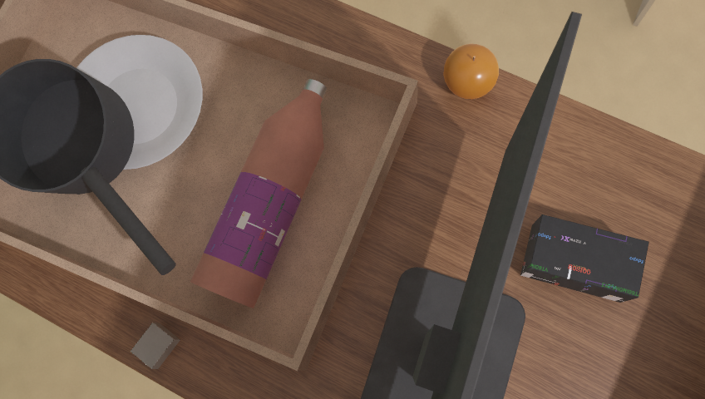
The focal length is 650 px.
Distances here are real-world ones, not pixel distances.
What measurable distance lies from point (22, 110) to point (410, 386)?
65.0cm

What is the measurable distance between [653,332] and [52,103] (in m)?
0.866

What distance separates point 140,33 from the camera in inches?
38.62

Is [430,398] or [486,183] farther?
[486,183]

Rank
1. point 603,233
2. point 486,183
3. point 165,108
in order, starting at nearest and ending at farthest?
1. point 603,233
2. point 486,183
3. point 165,108

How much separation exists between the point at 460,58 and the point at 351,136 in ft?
0.603

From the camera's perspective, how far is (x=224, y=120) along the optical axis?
0.935 m

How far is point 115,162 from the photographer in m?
0.869

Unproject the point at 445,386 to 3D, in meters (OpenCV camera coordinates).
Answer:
(0.080, 0.162, 0.559)

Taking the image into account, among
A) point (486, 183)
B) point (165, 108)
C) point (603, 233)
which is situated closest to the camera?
point (603, 233)

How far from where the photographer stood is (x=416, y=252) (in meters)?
0.870

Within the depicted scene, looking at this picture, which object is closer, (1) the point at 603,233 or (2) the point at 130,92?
(1) the point at 603,233

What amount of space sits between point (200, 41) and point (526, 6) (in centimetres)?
130.7

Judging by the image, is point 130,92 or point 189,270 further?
point 130,92

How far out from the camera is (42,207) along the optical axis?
926 millimetres

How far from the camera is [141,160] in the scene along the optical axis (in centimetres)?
90.9

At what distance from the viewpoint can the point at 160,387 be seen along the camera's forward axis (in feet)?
5.859

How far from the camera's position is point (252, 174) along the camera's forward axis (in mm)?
823

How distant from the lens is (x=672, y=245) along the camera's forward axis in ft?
2.772

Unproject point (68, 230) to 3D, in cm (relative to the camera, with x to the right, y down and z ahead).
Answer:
(-40.2, 4.4, 91.4)

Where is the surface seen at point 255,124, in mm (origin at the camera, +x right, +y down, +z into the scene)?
(-140, -108, 930)

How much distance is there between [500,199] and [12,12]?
762 mm

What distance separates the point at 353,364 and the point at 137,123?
464 millimetres
